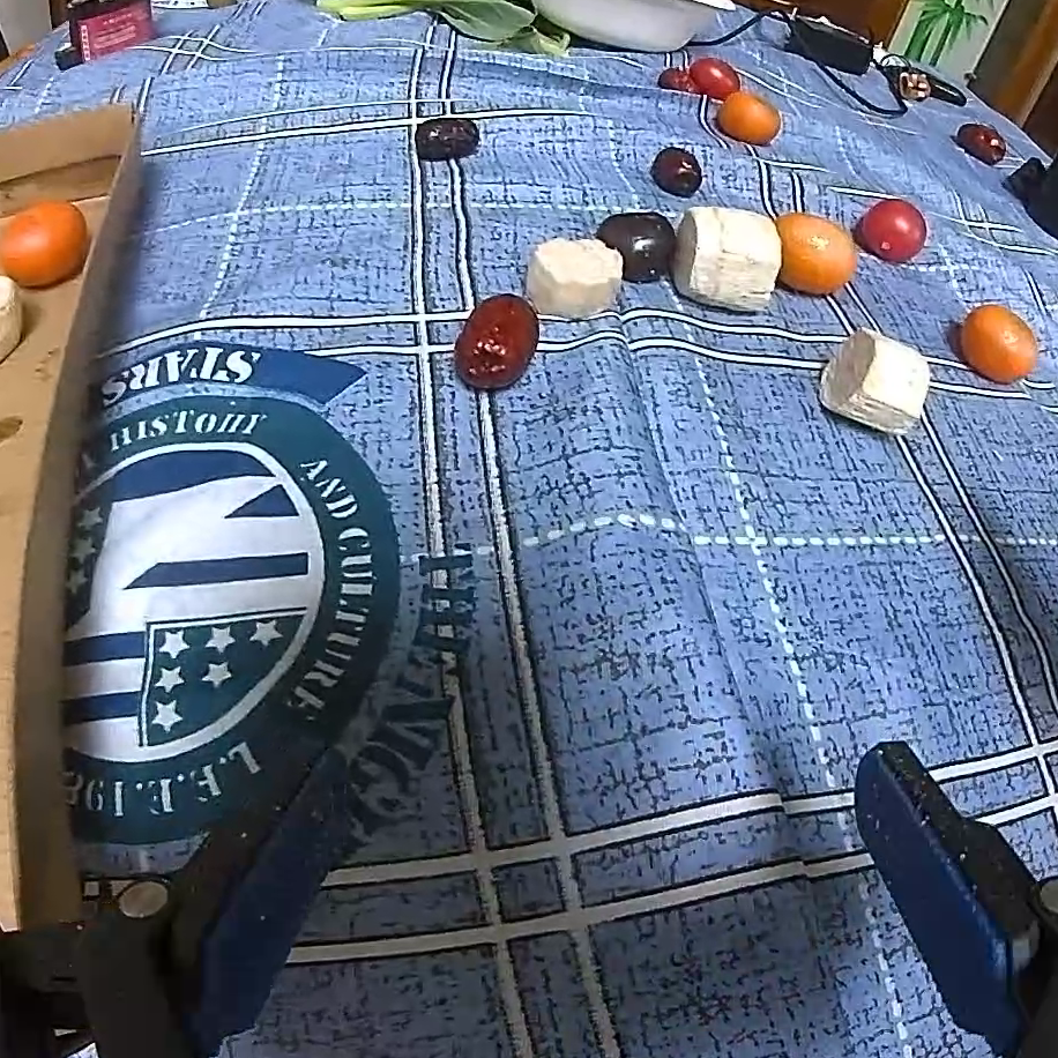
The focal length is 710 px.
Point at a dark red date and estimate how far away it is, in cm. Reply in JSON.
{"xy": [494, 345], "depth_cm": 18.2}
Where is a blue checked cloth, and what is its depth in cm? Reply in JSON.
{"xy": [610, 1007], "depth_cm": 11.5}
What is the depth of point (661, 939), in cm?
12.3
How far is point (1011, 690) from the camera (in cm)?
17.4
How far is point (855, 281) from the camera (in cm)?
27.3
